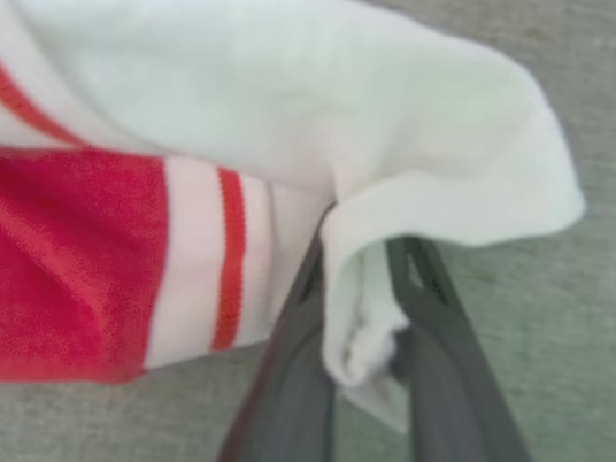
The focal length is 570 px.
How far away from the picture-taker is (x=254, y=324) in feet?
0.33

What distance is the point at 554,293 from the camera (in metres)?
0.10

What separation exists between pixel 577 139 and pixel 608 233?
0.063 ft

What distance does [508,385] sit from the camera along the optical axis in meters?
0.10

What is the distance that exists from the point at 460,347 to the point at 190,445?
0.183 ft

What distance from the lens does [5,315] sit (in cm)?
9.8

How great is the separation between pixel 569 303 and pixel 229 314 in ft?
0.21

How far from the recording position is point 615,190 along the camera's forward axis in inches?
4.06

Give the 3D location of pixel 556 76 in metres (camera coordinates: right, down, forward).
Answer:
(0.048, -0.030, 0.103)

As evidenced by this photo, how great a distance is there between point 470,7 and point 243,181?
0.181 feet

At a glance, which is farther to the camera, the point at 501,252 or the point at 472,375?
the point at 501,252

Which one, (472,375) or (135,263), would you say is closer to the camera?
(472,375)

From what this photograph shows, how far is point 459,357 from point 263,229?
4.2 centimetres

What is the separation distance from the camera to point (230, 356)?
0.10 metres

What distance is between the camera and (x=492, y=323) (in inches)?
4.04

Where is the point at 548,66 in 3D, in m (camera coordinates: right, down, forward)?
(0.047, -0.032, 0.103)

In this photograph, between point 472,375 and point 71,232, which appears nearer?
point 472,375

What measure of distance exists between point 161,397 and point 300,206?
4.1 cm

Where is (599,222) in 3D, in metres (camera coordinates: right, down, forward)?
(0.056, -0.002, 0.103)

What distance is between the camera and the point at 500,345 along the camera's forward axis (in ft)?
0.34

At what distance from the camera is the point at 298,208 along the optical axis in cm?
9.8
